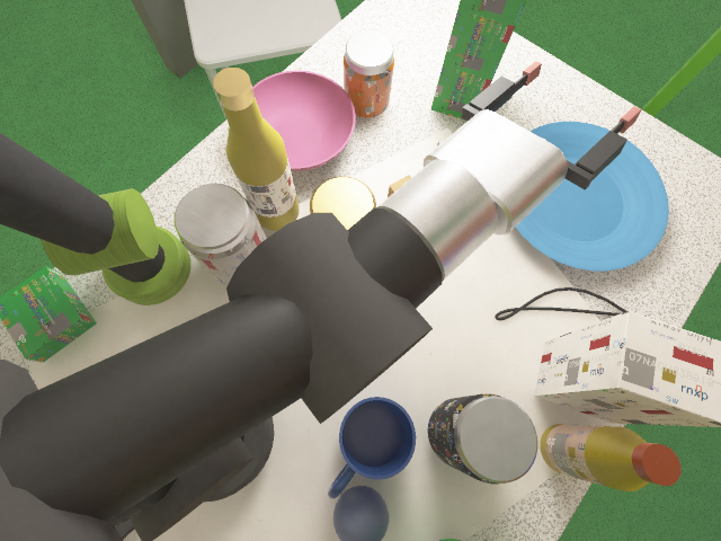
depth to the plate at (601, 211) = 57 cm.
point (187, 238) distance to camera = 42 cm.
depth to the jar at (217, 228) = 42 cm.
